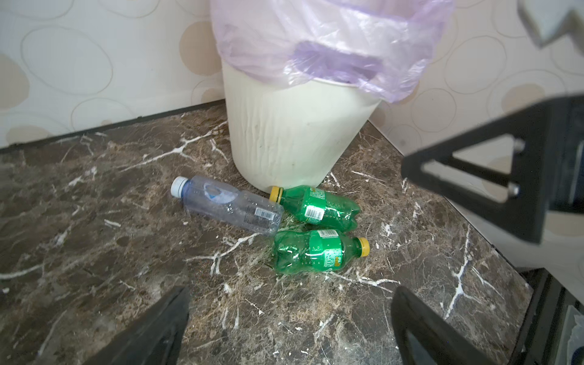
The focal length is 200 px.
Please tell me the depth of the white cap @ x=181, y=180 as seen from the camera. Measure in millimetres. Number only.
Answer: 331
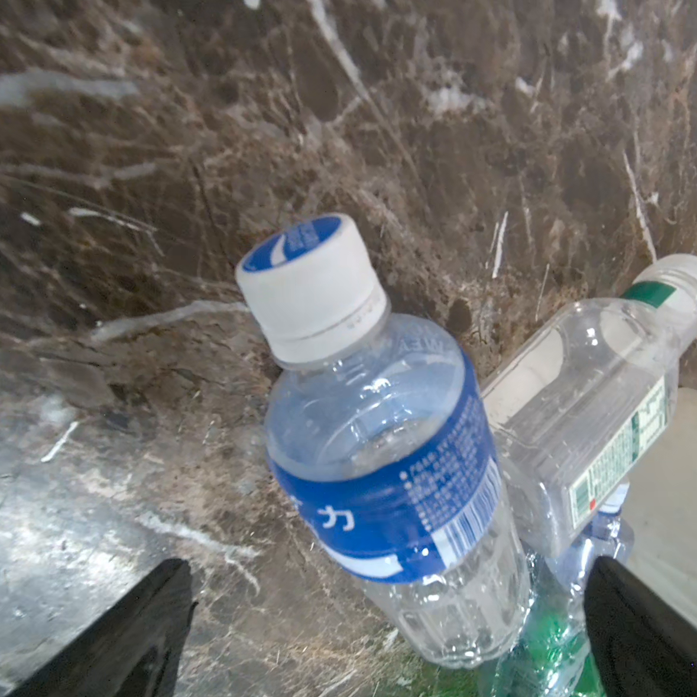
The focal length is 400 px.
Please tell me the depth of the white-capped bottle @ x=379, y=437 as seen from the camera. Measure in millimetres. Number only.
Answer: 91
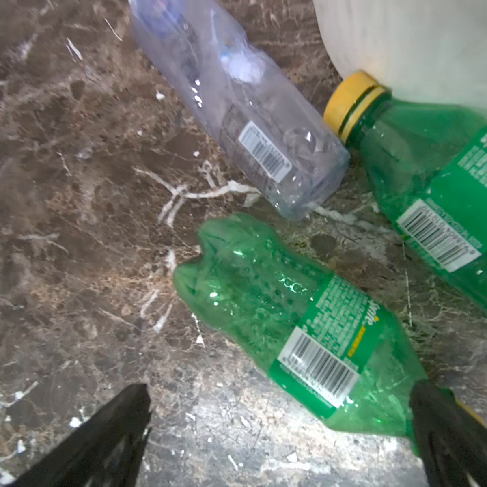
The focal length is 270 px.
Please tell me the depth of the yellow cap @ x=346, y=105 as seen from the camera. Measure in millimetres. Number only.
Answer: 135
